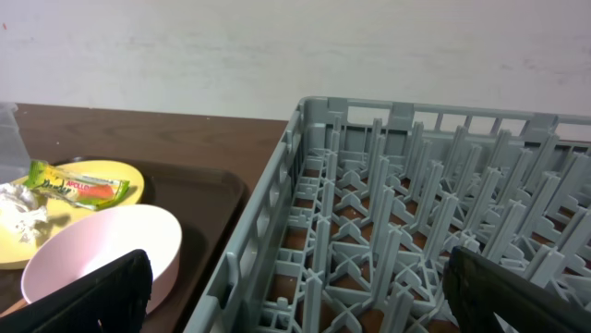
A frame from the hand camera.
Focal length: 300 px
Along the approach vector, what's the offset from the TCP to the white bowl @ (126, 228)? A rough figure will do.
17cm

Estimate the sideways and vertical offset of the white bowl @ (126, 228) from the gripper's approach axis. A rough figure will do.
Left by 17cm, then down by 11cm

